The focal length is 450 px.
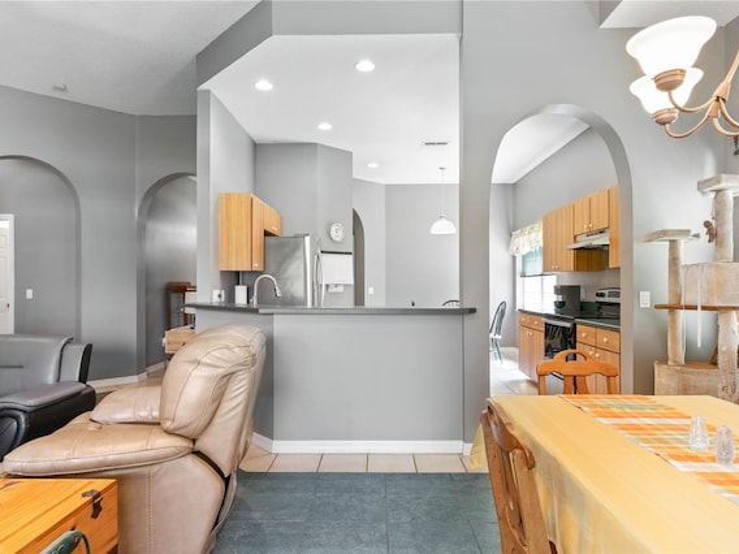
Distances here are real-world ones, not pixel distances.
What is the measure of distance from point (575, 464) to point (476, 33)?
9.98 feet

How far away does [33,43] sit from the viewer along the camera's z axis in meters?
3.81

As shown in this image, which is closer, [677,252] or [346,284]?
[677,252]

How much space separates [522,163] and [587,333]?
11.3 feet

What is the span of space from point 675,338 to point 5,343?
458 centimetres

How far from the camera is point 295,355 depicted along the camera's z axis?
3.20 metres

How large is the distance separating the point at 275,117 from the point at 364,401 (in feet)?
10.6

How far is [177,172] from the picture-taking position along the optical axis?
5499 mm

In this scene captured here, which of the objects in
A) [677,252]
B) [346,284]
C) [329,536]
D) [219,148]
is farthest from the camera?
[346,284]

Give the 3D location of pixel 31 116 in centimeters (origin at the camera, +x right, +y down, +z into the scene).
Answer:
(-366, -174, 478)

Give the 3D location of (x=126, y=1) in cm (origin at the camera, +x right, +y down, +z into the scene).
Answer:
(-176, -199, 321)

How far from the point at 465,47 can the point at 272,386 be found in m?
2.82

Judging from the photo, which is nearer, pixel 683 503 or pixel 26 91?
pixel 683 503

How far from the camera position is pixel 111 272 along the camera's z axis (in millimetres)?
5311

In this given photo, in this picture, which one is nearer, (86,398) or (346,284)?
(86,398)

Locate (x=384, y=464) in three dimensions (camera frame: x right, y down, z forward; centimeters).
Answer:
(10, 125, 297)

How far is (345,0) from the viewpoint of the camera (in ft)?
10.6

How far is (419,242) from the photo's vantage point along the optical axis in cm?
826

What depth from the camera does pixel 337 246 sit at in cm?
613

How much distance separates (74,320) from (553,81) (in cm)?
564

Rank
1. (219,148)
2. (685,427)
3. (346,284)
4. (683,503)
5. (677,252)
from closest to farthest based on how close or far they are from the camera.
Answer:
1. (683,503)
2. (685,427)
3. (677,252)
4. (219,148)
5. (346,284)

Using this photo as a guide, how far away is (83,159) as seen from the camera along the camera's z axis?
5141 millimetres

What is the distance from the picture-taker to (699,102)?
3.22m
